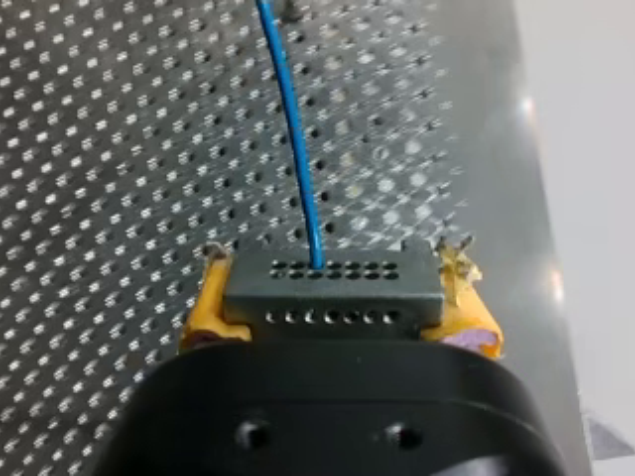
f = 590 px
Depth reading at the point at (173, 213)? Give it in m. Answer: Around 0.377 metres
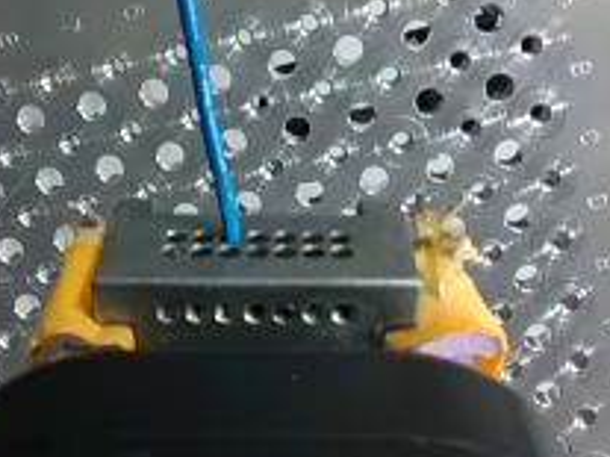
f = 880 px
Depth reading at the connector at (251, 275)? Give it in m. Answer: Around 0.118 metres
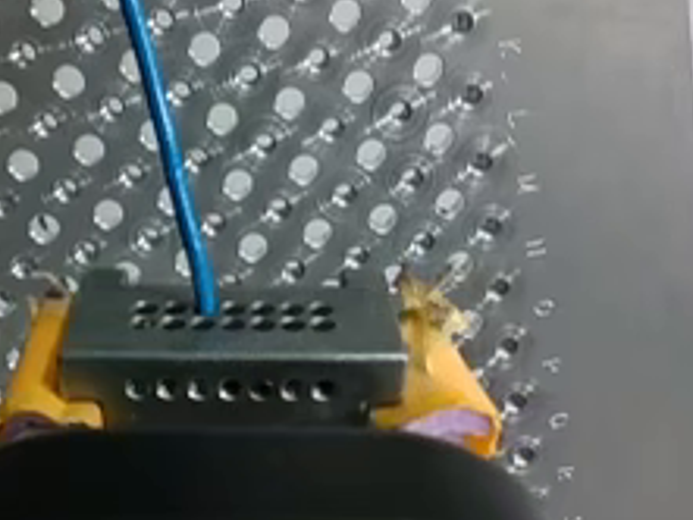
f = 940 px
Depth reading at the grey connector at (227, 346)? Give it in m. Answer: Around 0.117 metres
